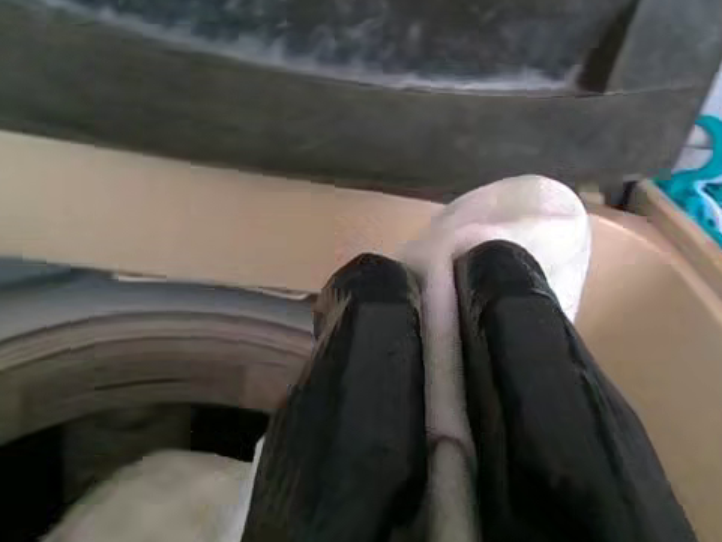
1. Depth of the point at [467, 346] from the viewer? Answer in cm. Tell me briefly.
About 7.4 cm from the camera.
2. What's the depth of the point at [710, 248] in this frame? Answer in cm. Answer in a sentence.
Its depth is about 33.3 cm.
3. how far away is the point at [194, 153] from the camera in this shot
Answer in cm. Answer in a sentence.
Its depth is about 27.2 cm.
